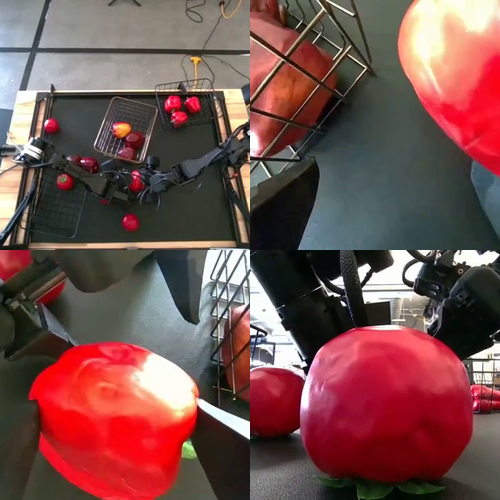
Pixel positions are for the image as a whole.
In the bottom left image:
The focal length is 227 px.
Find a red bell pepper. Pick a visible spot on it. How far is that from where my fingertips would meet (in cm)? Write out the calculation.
Where the fingertips would meet: at (121, 414), depth ≈ 10.9 cm
Red bell pepper: at (113, 416), depth ≈ 8.3 cm
Ahead = object depth - fingertip depth = 8.3 - 10.9 = -2.6 cm
Right of the fingertips ≈ -0.5 cm
Down from the fingertips ≈ -0.3 cm
Distance = √(ahead² + right² + down²) = √((-2.6)² + (-0.5)² + (-0.3)²) = 2.7 cm
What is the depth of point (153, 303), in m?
0.168
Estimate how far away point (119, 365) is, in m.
0.091
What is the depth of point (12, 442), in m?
0.073
